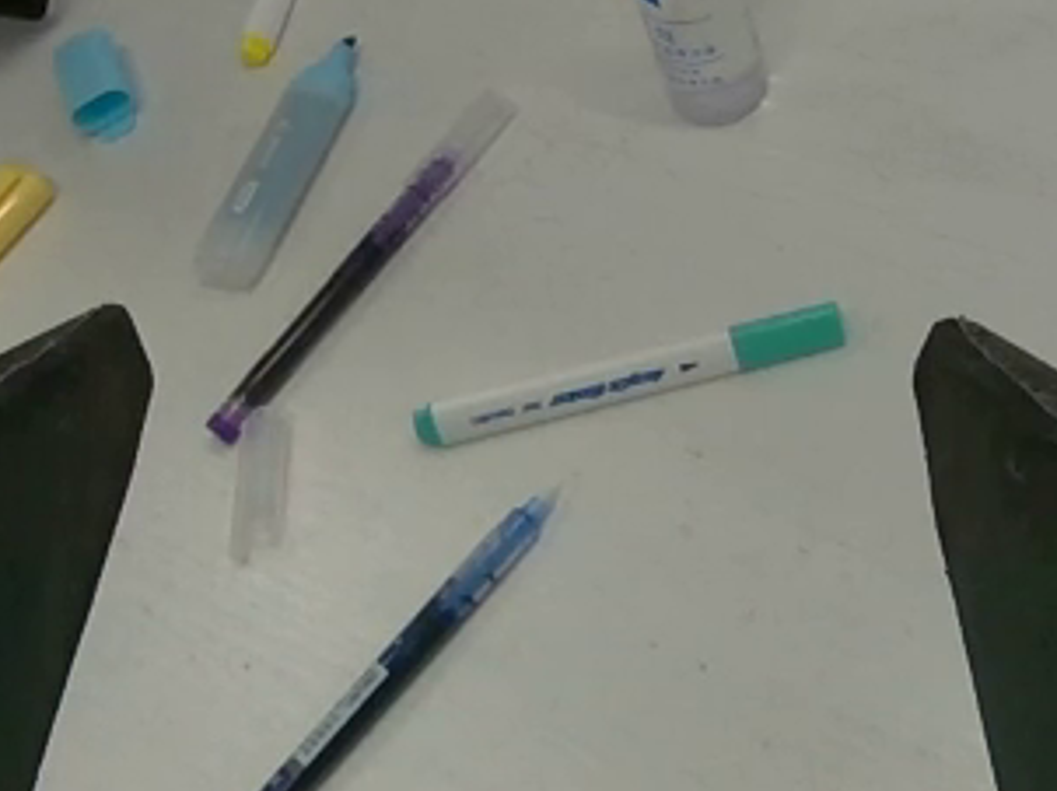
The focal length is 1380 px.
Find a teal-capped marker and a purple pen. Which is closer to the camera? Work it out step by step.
Teal-capped marker: at (799, 334), depth ≈ 37.3 cm
Purple pen: at (488, 117), depth ≈ 45.9 cm
Comparison: 37.3 < 45.9
Closer to the camera: teal-capped marker
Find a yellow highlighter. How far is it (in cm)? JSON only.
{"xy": [5, 197], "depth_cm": 48.3}
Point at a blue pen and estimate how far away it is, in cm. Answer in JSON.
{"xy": [456, 600], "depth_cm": 35.3}
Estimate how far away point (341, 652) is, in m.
0.359
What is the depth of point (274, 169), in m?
0.456
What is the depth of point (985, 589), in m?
0.129
